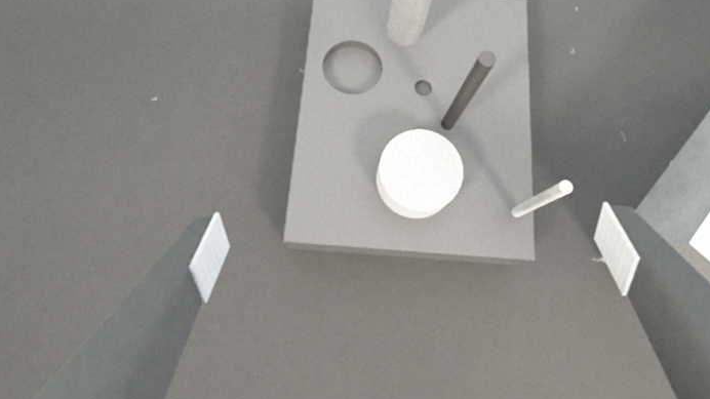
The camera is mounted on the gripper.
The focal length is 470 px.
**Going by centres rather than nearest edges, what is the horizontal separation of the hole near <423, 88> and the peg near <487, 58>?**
2.0 cm

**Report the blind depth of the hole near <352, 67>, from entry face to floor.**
0.6 cm

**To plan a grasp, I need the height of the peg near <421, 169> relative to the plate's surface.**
1.6 cm

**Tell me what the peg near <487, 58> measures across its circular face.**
0.6 cm

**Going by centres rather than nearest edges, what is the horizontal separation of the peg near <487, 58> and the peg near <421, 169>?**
3.0 cm

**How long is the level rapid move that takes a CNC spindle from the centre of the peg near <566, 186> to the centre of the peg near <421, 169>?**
4.6 cm

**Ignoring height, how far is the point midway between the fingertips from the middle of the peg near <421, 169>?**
4.0 cm

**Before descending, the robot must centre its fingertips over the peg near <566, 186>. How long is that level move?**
6.6 cm

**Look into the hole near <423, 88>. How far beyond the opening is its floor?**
0.3 cm

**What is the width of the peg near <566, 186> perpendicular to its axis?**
0.4 cm

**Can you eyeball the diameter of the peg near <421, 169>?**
3.3 cm

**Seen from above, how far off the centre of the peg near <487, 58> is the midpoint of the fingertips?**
7.1 cm

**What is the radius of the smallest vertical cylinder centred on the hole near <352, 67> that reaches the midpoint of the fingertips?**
8.9 cm

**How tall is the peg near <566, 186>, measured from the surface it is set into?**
4.6 cm

